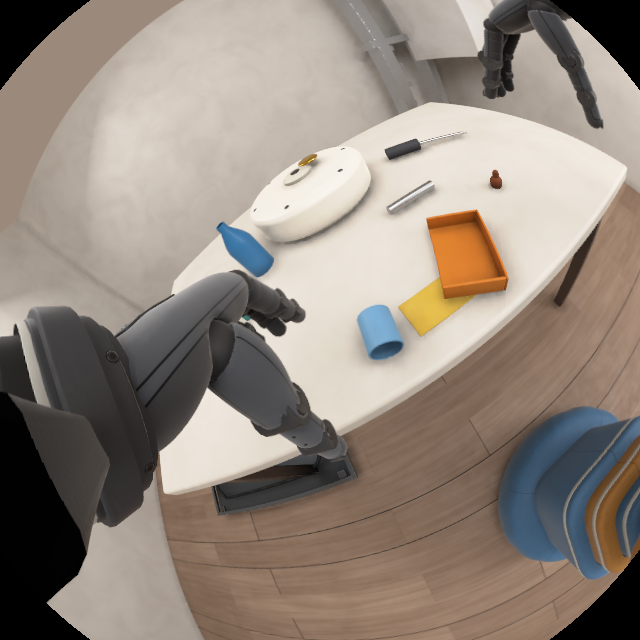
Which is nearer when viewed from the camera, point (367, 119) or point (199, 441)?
point (199, 441)

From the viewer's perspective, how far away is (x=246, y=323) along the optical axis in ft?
0.68

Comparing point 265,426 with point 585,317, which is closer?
point 265,426

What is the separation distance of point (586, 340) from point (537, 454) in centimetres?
60.1

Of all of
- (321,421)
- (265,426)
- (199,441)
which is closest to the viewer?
(265,426)

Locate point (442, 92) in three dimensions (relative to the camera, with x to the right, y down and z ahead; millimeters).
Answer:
(1285, -2386, 1418)

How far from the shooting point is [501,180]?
308mm

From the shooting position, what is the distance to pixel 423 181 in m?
0.44

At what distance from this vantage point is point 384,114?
1827 millimetres

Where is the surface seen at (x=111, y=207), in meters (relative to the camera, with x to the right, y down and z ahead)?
(-2.108, -1.137, 1.544)

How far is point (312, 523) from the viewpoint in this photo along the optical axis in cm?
81.1

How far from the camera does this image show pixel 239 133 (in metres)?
1.63

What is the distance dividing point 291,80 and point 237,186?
1.21 meters

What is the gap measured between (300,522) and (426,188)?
134.0cm

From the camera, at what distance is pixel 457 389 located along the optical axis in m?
0.82

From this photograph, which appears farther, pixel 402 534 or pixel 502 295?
pixel 402 534

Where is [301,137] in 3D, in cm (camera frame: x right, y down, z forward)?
(-18.1, -178.8, 184.3)

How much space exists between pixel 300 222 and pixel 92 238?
2.77 meters

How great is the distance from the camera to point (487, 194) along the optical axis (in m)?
0.33

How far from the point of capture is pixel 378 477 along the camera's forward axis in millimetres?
808

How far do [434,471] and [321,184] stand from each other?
1015 mm

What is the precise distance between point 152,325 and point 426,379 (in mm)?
293

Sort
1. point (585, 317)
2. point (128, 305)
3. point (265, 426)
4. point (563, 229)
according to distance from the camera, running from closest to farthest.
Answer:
1. point (265, 426)
2. point (563, 229)
3. point (585, 317)
4. point (128, 305)
